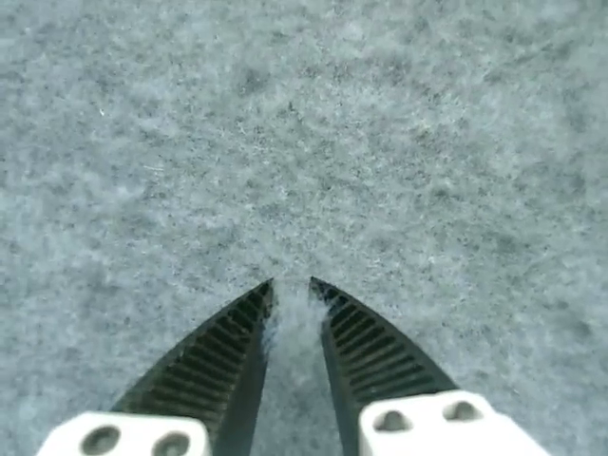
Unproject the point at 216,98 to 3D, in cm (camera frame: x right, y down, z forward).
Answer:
(-2.8, -4.2, 14.0)

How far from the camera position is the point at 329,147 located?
0.451 ft

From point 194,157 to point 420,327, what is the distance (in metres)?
0.09

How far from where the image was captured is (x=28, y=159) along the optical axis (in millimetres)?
140

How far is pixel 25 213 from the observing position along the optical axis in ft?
0.46

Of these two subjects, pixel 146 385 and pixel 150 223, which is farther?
pixel 150 223

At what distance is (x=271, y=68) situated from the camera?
140mm

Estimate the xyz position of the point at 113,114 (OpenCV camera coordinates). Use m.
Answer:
(-0.062, -0.037, 0.140)

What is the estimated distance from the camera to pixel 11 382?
0.440 ft

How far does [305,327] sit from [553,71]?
0.11 m

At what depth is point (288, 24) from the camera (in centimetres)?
14.1

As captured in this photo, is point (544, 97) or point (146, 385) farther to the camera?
point (544, 97)

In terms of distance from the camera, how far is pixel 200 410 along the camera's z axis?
83 mm

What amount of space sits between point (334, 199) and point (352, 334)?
0.05 m

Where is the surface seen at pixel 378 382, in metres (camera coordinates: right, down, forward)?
(0.016, 0.033, 0.091)

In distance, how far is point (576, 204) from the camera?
0.439 ft

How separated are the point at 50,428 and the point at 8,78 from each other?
114 millimetres

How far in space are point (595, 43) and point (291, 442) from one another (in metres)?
0.16

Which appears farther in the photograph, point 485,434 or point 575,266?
point 575,266

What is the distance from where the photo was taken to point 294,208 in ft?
0.45

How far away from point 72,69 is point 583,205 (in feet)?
0.56
